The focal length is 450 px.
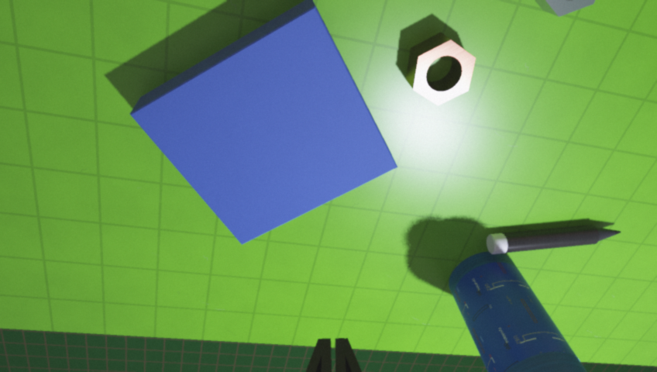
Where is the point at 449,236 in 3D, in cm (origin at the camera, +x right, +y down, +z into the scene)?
(10.8, 4.5, 40.3)

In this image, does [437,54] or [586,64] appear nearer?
[437,54]

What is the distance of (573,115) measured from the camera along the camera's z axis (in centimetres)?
35.0

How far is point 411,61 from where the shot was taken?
306 mm

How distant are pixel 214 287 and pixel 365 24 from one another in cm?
25.8

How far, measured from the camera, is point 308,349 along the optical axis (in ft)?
4.791

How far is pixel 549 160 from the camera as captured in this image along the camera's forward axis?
1.214ft

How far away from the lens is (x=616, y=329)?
0.503m

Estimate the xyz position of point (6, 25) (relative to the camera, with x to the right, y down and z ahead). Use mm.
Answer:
(-194, -97, 273)

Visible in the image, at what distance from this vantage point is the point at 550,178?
1.247 ft

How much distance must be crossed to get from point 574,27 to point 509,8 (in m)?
0.052

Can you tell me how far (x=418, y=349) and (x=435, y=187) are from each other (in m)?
0.206

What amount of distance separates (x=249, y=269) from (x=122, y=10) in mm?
225

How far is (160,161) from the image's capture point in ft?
1.090

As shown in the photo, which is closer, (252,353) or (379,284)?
(379,284)

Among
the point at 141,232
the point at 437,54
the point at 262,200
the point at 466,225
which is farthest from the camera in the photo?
the point at 466,225

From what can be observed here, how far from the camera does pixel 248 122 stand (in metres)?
0.291
